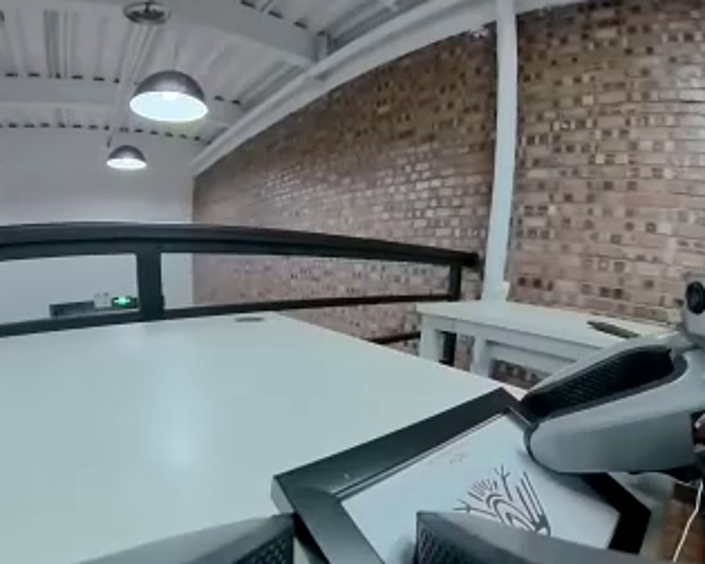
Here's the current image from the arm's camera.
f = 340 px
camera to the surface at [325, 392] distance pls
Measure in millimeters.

327 millimeters

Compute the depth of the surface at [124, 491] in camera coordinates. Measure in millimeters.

152 millimeters

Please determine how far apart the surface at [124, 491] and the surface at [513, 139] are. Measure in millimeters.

1892 millimeters

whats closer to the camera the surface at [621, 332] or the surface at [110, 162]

The surface at [621, 332]

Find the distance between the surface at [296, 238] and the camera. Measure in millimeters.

1072 millimeters

